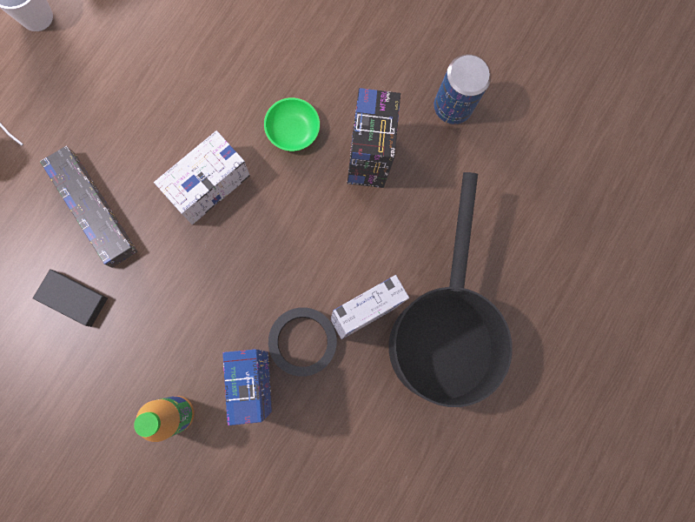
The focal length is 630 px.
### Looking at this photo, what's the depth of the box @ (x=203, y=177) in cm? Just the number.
93.9

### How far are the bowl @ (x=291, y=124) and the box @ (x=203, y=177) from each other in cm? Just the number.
18.5

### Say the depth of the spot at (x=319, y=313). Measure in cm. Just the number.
96.8

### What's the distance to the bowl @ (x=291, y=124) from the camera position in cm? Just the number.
103.5

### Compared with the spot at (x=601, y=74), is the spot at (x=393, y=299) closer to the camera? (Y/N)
Y

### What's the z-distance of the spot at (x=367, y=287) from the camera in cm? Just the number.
100.2

